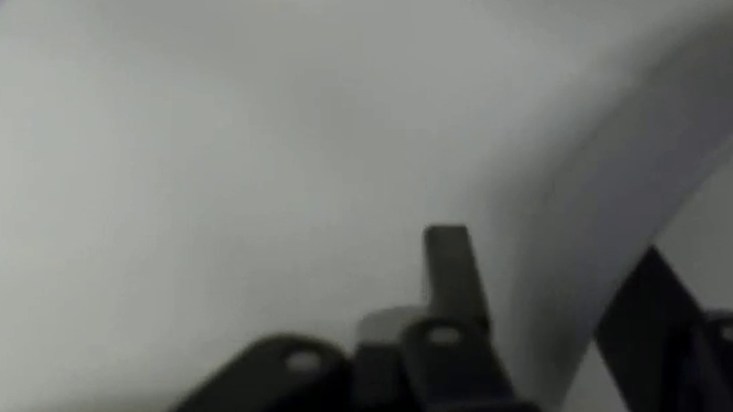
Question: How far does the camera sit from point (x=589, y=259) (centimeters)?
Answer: About 16.5 centimeters from the camera.

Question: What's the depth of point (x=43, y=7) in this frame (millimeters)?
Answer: Around 185 millimeters.

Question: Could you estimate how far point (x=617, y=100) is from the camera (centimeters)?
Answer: Depth: 22.1 centimeters.

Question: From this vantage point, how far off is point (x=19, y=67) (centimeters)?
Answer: Its depth is about 18.8 centimeters.

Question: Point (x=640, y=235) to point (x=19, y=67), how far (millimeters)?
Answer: Straight line: 120 millimeters.

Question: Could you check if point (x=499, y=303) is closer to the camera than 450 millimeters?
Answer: yes

